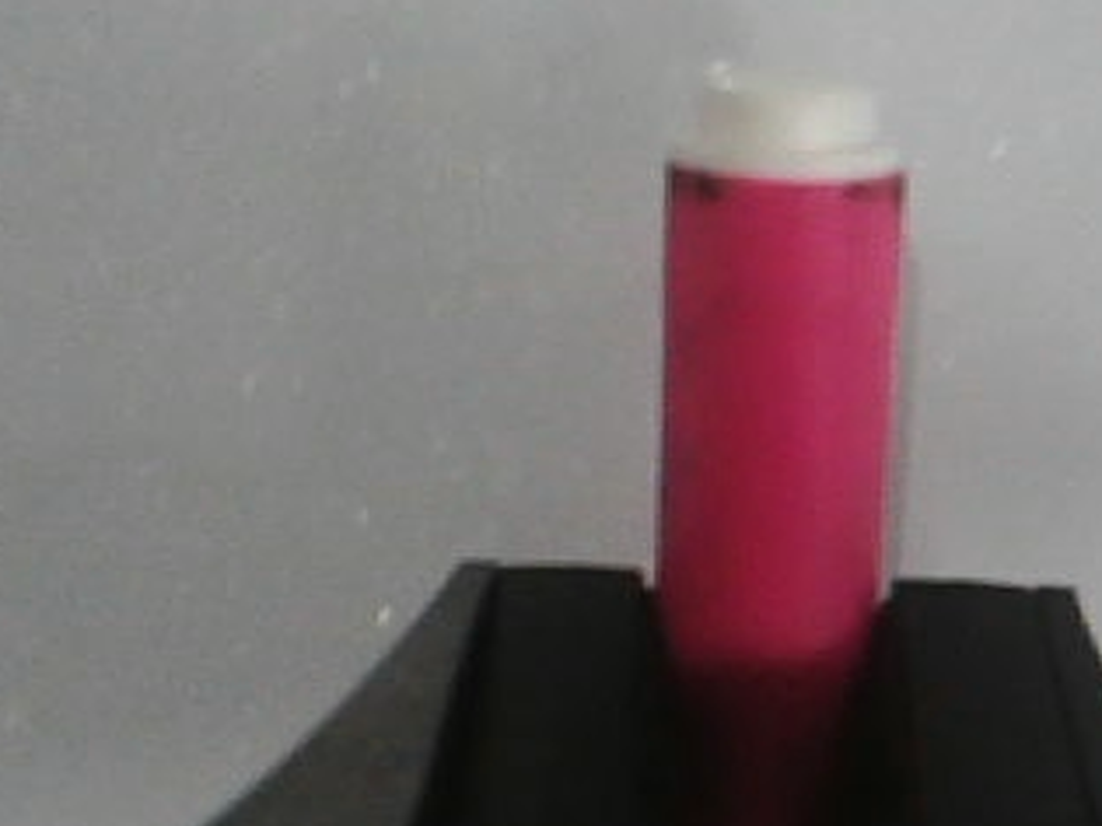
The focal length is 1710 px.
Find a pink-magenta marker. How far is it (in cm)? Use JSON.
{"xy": [785, 190], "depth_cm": 9.6}
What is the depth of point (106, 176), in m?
0.13
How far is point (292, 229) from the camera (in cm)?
13.1
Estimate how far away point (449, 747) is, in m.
0.09
